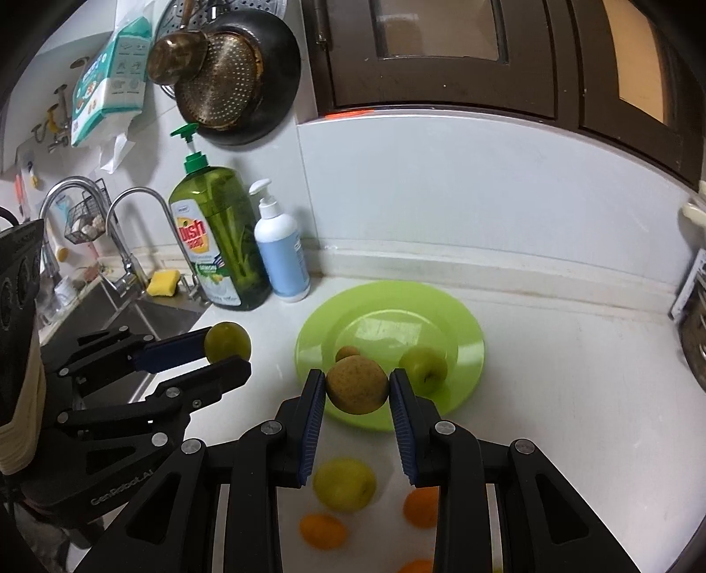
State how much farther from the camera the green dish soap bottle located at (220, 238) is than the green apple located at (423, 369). 8.1cm.
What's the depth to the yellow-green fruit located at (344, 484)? 17.3cm.
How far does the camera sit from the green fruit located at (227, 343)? 13.8cm.
